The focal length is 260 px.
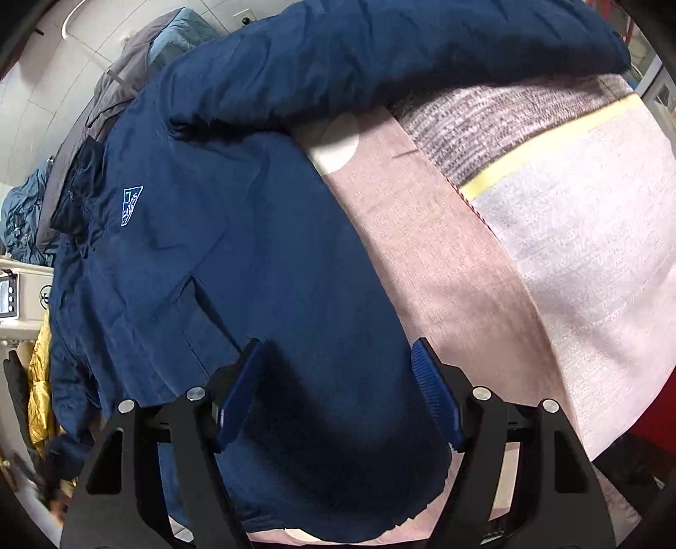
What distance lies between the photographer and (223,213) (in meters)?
0.189

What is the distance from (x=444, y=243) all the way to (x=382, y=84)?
0.114 meters

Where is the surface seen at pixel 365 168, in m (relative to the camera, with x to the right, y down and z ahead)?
(0.021, -0.077, 0.180)

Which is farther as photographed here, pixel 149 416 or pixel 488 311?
pixel 488 311

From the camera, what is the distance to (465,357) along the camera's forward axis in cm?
14.7

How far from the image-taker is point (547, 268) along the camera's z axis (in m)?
0.119

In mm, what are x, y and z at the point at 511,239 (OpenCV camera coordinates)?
(108, -21, 133)

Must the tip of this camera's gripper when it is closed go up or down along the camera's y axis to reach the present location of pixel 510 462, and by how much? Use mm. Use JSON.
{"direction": "down", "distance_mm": 95}

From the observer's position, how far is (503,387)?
130 mm

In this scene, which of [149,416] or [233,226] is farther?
[233,226]

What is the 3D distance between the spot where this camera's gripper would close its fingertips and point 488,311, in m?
0.096

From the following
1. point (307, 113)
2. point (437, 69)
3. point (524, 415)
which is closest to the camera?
point (524, 415)

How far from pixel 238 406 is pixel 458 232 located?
154mm

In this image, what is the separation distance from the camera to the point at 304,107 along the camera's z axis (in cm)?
15.7

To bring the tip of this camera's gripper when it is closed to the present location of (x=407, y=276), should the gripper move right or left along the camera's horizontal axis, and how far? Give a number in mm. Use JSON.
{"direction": "right", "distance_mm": 45}

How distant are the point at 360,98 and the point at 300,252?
0.379ft

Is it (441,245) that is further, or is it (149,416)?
(441,245)

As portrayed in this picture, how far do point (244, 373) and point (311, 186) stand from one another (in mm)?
133

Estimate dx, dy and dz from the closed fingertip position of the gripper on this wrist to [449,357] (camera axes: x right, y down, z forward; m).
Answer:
(0.072, 0.018, 0.022)

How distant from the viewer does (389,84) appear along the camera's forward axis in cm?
13.5

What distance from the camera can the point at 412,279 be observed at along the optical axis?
0.167 m

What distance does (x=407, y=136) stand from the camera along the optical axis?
16.3 centimetres

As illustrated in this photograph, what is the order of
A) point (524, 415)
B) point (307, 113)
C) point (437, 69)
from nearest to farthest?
point (524, 415), point (437, 69), point (307, 113)

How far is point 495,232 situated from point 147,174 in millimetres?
343

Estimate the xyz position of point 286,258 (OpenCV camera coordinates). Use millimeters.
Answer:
(-32, -10, 163)

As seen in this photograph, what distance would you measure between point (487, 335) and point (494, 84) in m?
0.173

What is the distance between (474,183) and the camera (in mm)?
142
